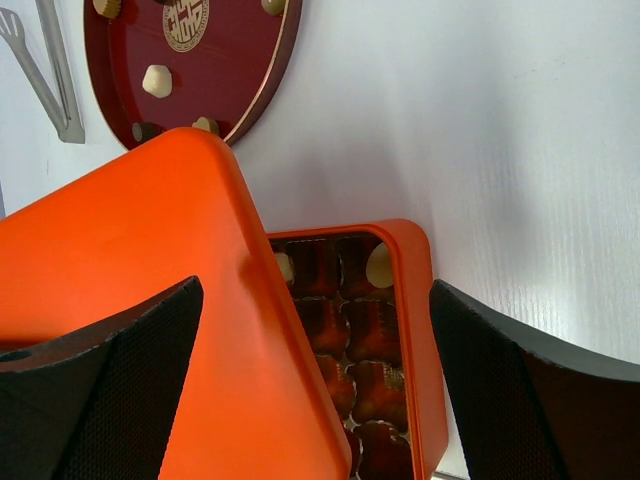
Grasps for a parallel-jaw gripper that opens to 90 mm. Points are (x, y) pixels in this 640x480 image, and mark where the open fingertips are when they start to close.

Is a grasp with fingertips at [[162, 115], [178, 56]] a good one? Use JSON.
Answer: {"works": false, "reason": "slips"}

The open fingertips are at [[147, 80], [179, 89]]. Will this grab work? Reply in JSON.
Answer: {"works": true}

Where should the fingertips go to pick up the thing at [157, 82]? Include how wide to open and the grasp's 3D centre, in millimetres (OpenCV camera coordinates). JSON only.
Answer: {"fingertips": [[155, 53], [172, 112]], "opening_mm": 67, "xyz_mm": [-165, -164, 406]}

